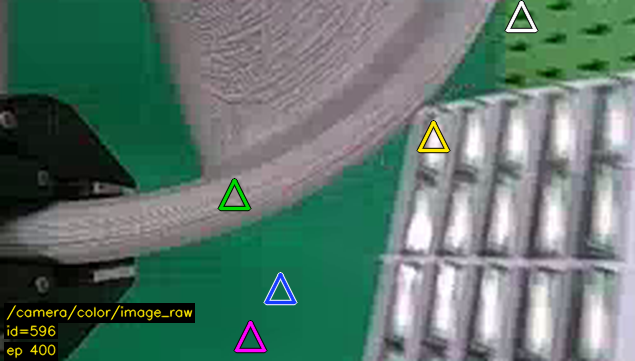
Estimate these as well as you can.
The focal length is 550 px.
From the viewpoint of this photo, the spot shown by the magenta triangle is 47.6 centimetres away.
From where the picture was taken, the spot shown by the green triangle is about 13.0 centimetres away.
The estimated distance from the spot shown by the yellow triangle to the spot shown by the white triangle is 30.5 centimetres.
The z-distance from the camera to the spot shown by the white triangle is 73.8 centimetres.
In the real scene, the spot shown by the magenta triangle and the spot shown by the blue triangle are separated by 5.0 centimetres, point to point.
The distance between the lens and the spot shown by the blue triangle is 48.8 centimetres.
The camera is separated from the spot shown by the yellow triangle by 54.6 centimetres.
